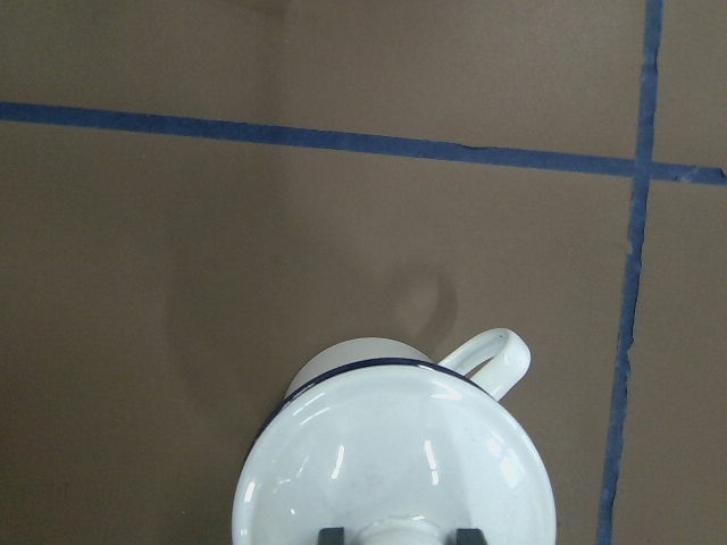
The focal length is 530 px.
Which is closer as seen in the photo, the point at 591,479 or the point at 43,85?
the point at 43,85

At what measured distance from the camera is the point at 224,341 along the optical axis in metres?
0.280

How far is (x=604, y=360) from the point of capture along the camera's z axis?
292mm

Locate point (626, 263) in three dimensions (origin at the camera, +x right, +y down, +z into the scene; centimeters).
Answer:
(14.5, -0.6, 29.1)

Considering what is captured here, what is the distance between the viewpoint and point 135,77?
27.2 cm

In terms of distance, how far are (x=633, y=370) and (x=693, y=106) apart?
0.493 ft

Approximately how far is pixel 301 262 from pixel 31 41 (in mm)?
178

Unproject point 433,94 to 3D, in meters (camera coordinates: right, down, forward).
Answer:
(0.037, -0.096, 0.282)

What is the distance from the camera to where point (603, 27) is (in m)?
0.286

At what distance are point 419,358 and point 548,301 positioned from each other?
79 millimetres

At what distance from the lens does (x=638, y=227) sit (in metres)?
0.291

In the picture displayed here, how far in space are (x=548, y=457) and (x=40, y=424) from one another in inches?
10.72

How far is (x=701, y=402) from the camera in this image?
11.67 inches

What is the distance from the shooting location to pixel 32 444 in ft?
0.903

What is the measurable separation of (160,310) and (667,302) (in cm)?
27.5

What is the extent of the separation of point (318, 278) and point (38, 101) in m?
0.170

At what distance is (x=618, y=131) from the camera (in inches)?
11.36

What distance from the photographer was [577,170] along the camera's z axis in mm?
288

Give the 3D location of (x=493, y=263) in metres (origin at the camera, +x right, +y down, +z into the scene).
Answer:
(0.070, -0.006, 0.287)

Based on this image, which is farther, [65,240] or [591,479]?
[591,479]
